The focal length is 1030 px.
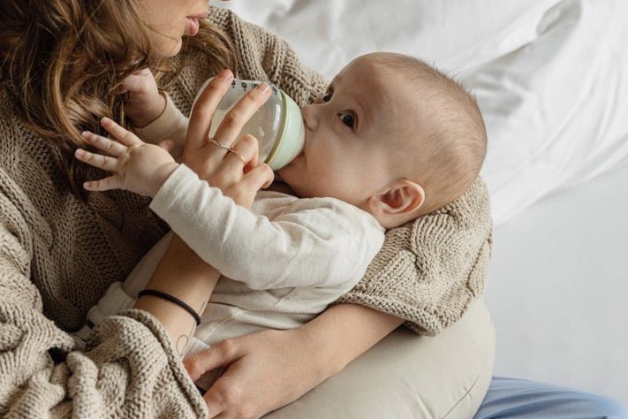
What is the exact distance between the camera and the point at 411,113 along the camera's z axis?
1.19 metres

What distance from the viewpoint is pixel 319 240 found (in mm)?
1052

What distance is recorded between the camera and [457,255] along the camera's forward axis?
1244mm

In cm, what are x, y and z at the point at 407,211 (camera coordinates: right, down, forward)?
(11, 0, 123)

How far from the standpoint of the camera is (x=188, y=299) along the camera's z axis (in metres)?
1.03

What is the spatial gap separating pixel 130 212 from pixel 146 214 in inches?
0.9

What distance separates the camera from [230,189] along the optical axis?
1.03 meters

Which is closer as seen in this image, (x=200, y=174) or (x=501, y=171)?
(x=200, y=174)

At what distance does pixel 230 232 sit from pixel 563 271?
0.79 m

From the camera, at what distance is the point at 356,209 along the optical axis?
3.79 feet

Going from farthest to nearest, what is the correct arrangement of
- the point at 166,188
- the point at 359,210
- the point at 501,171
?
the point at 501,171 > the point at 359,210 > the point at 166,188

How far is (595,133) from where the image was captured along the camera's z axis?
171 cm

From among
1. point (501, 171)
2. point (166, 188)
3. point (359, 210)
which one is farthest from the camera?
point (501, 171)

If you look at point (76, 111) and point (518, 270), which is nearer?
point (76, 111)

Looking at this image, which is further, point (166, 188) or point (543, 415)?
point (543, 415)

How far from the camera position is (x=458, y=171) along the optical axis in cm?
124

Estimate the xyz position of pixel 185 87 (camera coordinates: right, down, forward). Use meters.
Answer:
(-0.16, -0.15, 1.27)

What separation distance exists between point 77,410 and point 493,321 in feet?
2.69

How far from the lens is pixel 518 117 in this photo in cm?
162

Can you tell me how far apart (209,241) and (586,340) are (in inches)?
29.0

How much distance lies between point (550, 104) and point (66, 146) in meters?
0.85

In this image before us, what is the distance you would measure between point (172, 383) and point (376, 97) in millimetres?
425

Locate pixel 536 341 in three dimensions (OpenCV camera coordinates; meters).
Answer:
(0.32, 0.19, 1.52)
